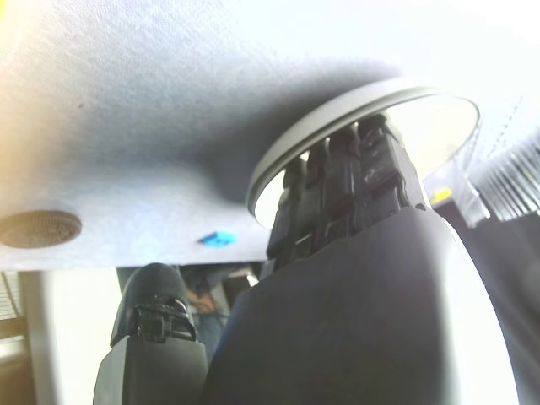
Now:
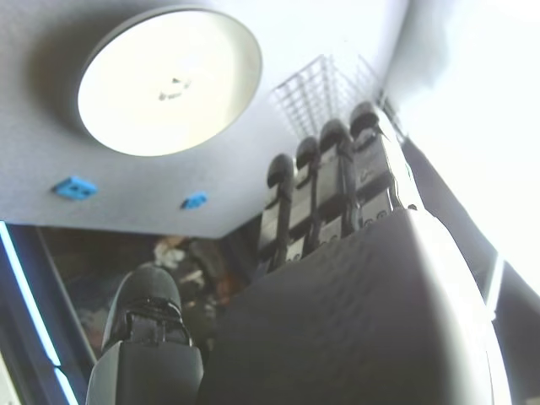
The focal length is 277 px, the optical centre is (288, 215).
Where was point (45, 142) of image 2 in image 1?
[203, 210]
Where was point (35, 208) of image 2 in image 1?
[181, 254]
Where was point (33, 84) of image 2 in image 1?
[205, 169]
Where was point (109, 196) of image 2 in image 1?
[243, 240]
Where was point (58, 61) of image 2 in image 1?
[235, 146]
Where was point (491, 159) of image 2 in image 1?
out of view
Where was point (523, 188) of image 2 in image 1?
out of view
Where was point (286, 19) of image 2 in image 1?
[498, 66]
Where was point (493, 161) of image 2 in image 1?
out of view
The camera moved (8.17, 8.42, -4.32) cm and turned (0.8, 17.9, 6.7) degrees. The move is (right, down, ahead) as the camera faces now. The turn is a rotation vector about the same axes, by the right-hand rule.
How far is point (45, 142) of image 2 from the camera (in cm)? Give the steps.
In image 1: (203, 210)
Lens distortion: small
Corrected for the turn = (203, 210) rotated by (-0.8, -17.9, -6.7) degrees = (95, 231)
Shift in y = 231 - 142 = 89 px
Pixels from centre = 231 - 215 = 16 px
Depth = (focal length × move down - pixels from centre × move ahead) / shift = (277 × 8.42 - 16 × (-4.32)) / 89 = (2332.34 - (-69.12)) / 89 = 2401.46 / 89 = 27.0 cm
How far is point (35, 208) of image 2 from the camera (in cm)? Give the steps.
In image 1: (181, 254)
Lens distortion: small
Corrected for the turn = (181, 254) rotated by (-0.8, -17.9, -6.7) degrees = (71, 287)
Shift in y = 287 - 208 = 79 px
Pixels from centre = 287 - 215 = 72 px
Depth = (focal length × move down - pixels from centre × move ahead) / shift = (277 × 8.42 - 72 × (-4.32)) / 79 = (2332.34 - (-311.04)) / 79 = 2643.38 / 79 = 33.5 cm
